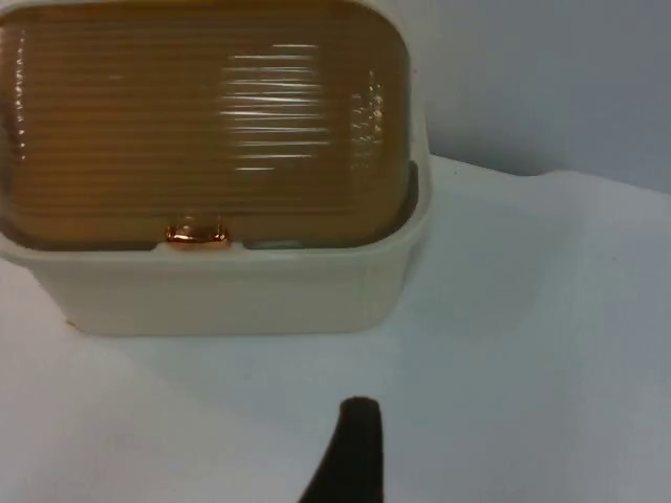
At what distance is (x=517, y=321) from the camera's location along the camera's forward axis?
57.5cm

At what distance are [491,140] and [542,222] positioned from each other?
11.9cm

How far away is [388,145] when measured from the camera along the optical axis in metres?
0.448

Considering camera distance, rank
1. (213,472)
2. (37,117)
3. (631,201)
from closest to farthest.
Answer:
1. (37,117)
2. (213,472)
3. (631,201)

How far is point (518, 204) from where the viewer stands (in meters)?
0.665

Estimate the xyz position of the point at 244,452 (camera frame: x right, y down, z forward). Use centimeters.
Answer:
(-7.0, 14.3, 50.3)

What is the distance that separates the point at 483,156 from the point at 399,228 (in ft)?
1.015

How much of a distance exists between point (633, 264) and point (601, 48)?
7.98 inches

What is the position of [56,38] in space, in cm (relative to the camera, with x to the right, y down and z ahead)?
(-18.4, -15.4, 42.7)

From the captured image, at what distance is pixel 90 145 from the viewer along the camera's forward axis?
431 millimetres

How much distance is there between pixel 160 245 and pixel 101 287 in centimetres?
7.2

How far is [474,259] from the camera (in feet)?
2.036

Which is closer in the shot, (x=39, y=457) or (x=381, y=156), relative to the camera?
(x=381, y=156)

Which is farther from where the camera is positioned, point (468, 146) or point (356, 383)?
point (468, 146)

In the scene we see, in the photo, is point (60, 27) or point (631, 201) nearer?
point (60, 27)

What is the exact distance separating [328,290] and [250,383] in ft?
0.377

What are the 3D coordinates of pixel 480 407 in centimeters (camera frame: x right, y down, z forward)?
(11.9, 11.2, 52.4)

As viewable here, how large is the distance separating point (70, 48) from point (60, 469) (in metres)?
0.311

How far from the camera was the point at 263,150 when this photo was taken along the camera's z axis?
436 mm

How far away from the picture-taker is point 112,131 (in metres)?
0.431

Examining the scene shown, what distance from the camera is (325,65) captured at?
43.6cm

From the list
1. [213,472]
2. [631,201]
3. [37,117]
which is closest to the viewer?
[37,117]

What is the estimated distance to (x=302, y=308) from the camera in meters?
0.521
